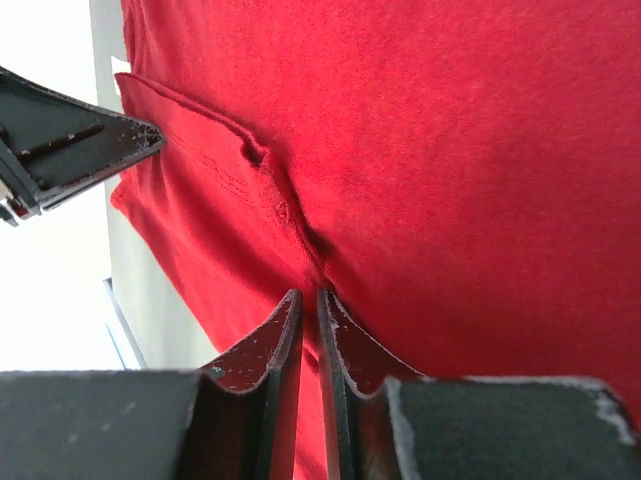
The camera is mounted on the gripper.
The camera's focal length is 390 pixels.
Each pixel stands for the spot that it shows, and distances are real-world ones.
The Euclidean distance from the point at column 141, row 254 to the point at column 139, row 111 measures 16.2 centimetres.
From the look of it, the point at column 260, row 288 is 17.8 centimetres from the camera.
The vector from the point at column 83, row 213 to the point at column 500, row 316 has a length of 56.8 centimetres.
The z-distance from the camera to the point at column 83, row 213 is 52.6 centimetres.
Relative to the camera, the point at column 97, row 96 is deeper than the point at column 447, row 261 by 27.9 centimetres.
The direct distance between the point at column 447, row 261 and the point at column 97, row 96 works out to 40.2 centimetres.
